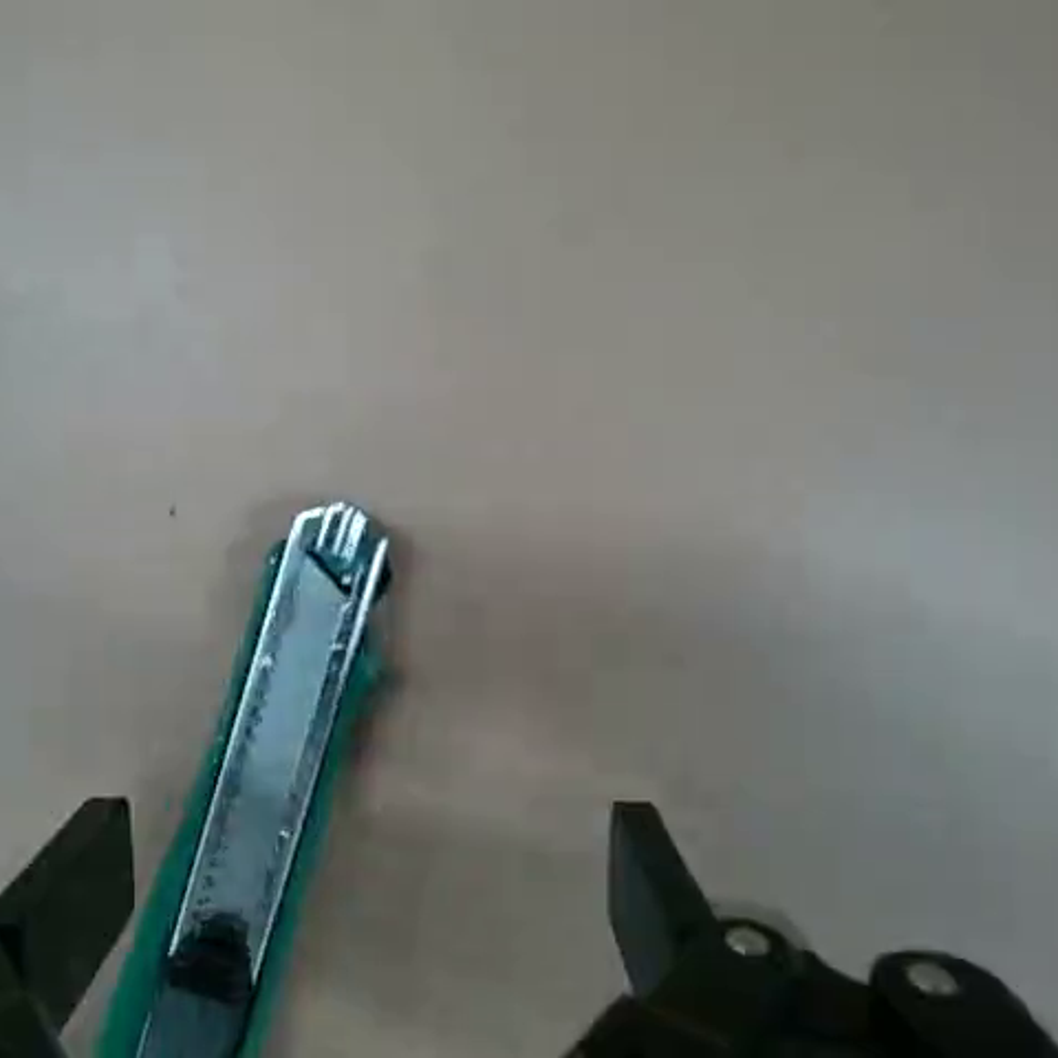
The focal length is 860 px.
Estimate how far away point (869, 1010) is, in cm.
9.2
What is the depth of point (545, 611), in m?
0.195
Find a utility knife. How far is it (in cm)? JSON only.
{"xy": [276, 761], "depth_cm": 18.2}
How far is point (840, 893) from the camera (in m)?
0.200
